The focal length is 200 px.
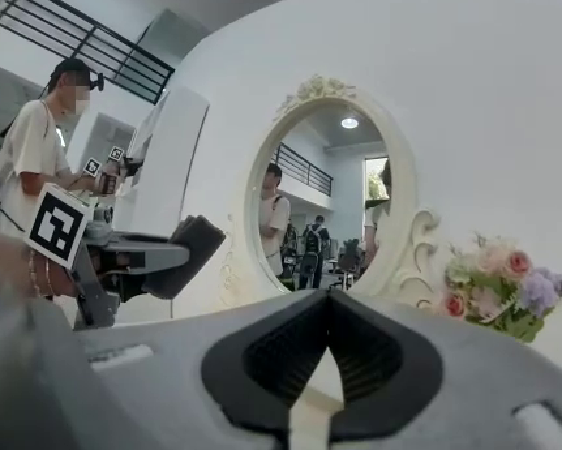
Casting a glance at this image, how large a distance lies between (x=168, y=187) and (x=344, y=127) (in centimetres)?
97.0

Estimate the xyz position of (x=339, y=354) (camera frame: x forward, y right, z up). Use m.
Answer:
(0.100, 0.029, -0.073)

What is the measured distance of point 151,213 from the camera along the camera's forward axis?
3.232 ft

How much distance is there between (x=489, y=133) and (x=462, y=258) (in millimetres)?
311

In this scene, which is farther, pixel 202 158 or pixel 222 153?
pixel 202 158

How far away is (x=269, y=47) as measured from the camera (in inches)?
32.73

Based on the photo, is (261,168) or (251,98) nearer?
(261,168)

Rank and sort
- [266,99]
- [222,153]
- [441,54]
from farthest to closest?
[222,153]
[266,99]
[441,54]

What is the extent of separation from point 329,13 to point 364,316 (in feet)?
3.795

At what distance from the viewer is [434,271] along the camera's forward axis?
29.7 centimetres

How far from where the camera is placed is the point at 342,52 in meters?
0.508

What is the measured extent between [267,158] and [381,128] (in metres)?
0.409

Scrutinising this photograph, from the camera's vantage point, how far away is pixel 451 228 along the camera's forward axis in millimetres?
290

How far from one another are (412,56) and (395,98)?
17.0 centimetres

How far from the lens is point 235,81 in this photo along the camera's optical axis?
38.48 inches

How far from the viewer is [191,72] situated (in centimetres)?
185.7

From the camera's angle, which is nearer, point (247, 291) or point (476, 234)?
point (476, 234)

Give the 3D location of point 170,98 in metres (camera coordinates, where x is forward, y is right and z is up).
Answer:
(0.961, -0.677, 0.684)

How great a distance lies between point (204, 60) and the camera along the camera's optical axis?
1651 millimetres

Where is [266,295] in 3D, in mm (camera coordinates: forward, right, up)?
(542, -42, -191)

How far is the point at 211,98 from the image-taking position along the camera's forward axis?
114.8cm

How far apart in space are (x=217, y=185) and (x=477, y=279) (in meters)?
0.910

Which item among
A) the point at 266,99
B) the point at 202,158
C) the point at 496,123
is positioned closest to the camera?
the point at 496,123
